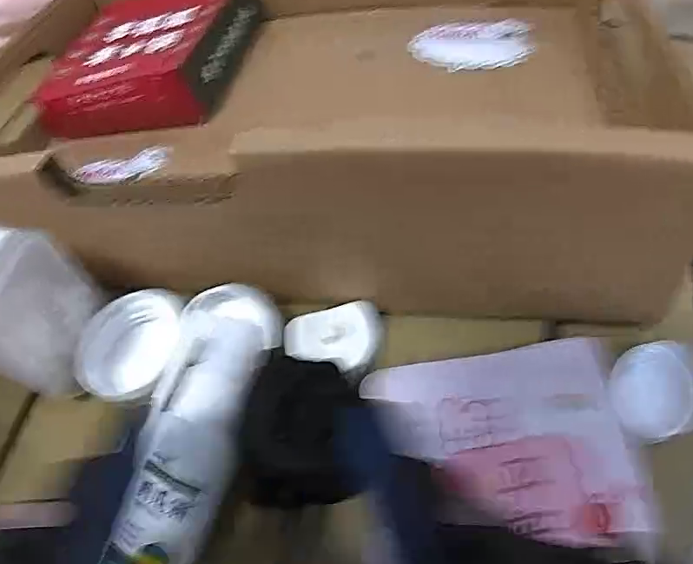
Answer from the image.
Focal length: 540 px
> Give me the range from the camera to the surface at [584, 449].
around 12.1cm
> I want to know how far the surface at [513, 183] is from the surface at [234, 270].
around 9.4cm
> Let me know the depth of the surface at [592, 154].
around 10.7cm
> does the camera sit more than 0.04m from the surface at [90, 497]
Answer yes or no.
yes
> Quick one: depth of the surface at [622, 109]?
around 18.4cm
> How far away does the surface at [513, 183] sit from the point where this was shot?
around 11.9cm
